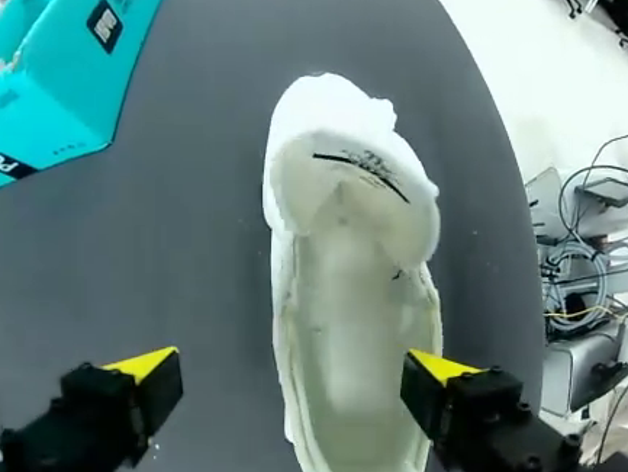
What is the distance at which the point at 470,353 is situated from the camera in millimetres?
209

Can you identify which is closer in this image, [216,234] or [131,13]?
[216,234]

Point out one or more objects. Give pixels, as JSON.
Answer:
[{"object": "shoe", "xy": [356, 296]}]

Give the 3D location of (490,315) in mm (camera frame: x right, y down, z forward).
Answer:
(147, 63, 215)

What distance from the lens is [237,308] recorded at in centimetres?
22.2

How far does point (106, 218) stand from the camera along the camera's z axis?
24.3 cm

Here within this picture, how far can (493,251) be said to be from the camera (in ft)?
0.745

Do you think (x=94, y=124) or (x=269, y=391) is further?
(x=94, y=124)

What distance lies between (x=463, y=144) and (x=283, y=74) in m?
0.183

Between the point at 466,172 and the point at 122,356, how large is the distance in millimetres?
344

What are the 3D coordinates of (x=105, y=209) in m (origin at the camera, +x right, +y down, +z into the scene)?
(-0.201, -0.027, 0.245)

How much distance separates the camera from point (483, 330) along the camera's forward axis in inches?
8.37

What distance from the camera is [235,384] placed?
0.209 metres

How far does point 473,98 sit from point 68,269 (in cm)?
44.8

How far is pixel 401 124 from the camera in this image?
255 mm

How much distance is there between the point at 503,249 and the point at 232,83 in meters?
0.296

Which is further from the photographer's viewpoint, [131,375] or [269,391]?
[269,391]

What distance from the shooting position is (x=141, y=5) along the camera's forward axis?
0.902 feet
